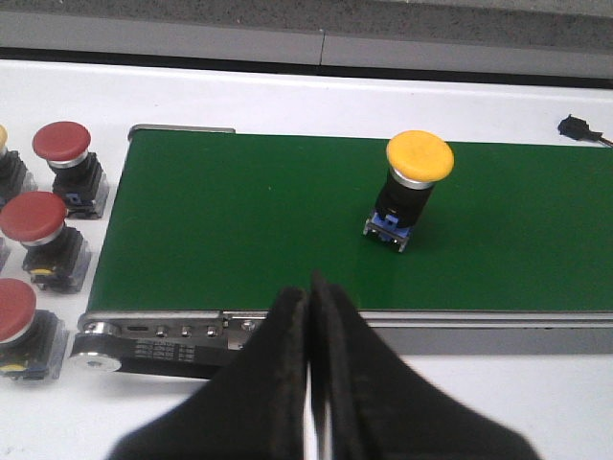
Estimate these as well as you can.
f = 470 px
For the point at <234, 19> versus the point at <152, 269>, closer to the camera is the point at <152, 269>.
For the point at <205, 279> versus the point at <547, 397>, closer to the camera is the point at <205, 279>.
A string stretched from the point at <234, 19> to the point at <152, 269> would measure 29.2 centimeters.
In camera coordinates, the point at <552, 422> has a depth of 32.8 centimeters.
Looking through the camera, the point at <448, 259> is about 31.7 centimeters away.
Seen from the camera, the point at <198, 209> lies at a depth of 32.3 centimeters.
